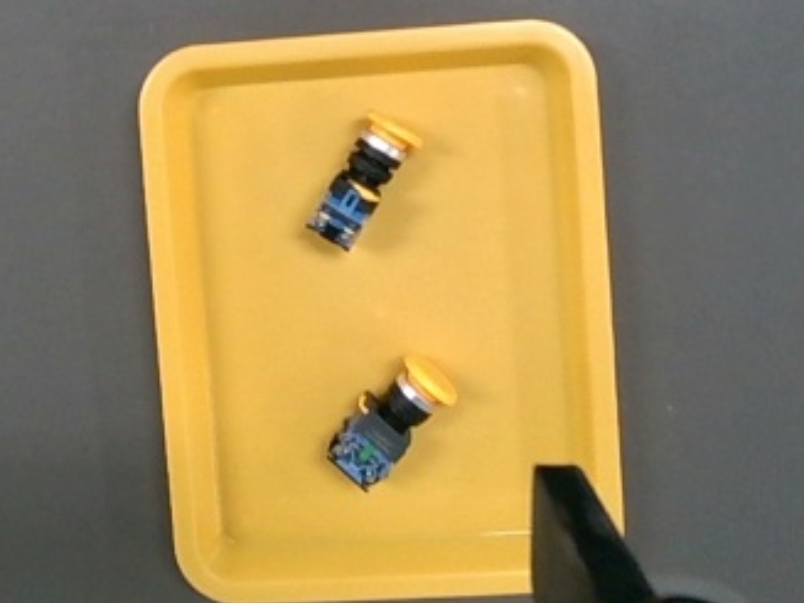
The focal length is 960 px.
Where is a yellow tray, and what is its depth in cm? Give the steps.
Position in the image: (478, 259)
Edge pixels: (363, 34), (401, 597)
Size in the image = sqrt((401 - 363)^2 + (597 - 34)^2) = 564 px
Real size ≈ 33.2 cm
Depth = focal length * real size / size in the image = 960 * 33.2 / 564 = 56.5 cm
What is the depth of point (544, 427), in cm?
58.0
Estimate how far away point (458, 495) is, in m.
0.58
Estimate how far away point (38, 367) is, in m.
0.60
